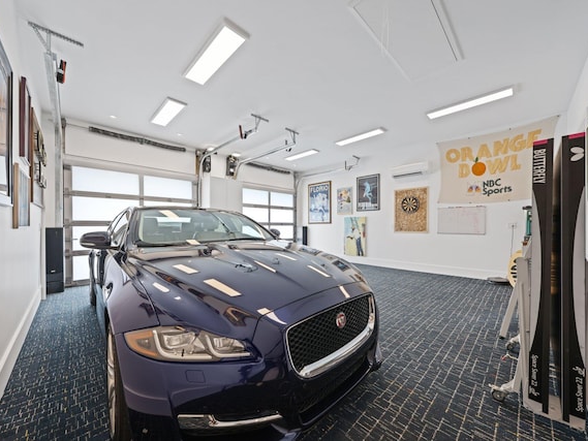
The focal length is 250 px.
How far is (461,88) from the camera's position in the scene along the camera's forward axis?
3259mm

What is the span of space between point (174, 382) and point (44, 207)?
16.3 feet

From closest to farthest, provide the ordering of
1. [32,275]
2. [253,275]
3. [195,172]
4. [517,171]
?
[253,275] < [32,275] < [517,171] < [195,172]

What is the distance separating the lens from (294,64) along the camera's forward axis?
9.44ft

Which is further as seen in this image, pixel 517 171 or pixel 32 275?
pixel 517 171

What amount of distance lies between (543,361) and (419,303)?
2151mm

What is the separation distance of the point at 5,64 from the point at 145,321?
2257 mm

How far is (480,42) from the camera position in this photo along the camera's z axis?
2420 millimetres

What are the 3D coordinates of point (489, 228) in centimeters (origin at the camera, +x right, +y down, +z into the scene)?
(390, 16, 478)

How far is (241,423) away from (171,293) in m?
0.55

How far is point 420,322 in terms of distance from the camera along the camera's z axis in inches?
104

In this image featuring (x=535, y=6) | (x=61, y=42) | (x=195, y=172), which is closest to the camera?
(x=535, y=6)

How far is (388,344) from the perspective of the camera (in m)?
2.16

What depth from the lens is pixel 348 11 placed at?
2129 mm

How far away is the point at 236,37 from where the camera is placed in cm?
247

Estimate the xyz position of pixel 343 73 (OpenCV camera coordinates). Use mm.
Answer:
(619, -1808, 3025)

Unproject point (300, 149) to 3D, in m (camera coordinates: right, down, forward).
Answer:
(0.17, -1.79, 6.19)

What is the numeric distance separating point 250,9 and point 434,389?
10.6 ft

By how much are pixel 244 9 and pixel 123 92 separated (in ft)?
8.07

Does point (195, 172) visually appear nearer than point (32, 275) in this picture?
No

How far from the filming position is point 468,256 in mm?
5009

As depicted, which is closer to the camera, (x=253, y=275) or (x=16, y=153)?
(x=253, y=275)

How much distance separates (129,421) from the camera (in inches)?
34.4
